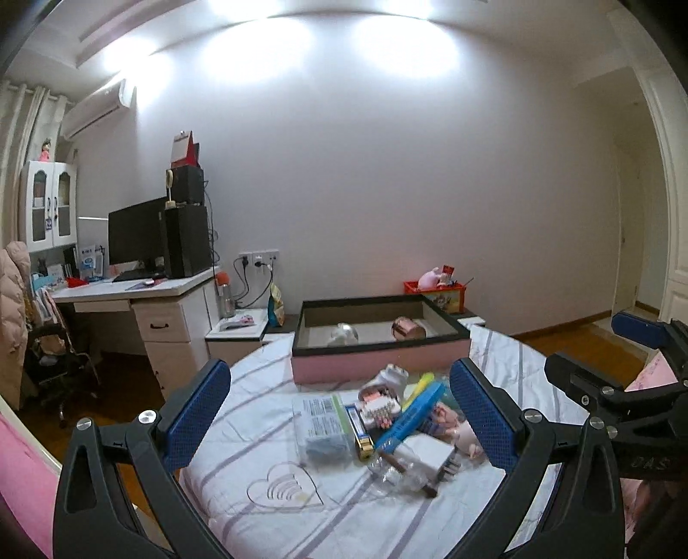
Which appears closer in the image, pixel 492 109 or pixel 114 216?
pixel 114 216

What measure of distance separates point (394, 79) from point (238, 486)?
191.9 cm

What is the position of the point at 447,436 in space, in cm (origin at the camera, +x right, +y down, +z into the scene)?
(12.0, 16.7, 23.5)

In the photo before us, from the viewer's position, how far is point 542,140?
1410mm

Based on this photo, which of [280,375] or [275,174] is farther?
[275,174]

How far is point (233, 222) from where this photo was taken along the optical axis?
4.735 feet

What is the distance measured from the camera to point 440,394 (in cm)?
25.2

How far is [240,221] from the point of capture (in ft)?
4.737

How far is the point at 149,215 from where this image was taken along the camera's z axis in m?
1.236

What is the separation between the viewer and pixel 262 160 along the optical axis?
137.4 centimetres

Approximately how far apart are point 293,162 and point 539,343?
2.218 meters

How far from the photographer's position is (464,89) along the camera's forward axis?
132.0 cm

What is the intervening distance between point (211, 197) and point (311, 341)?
4.250ft

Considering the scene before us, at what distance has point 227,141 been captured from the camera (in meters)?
1.332

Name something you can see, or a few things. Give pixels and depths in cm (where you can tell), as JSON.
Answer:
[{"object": "copper cylinder", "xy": [407, 329], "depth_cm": 44.1}, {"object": "blue case", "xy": [409, 419], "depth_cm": 24.0}, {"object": "white charger", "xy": [424, 452], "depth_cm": 20.5}, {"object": "pink box", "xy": [379, 363]}, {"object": "packet", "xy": [320, 428], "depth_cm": 23.9}, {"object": "monitor", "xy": [138, 241], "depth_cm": 125.8}]

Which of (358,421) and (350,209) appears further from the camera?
(350,209)

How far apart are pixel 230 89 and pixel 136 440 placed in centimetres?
186.2

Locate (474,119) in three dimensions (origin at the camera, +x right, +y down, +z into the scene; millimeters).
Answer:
(937, -1114, 1375)
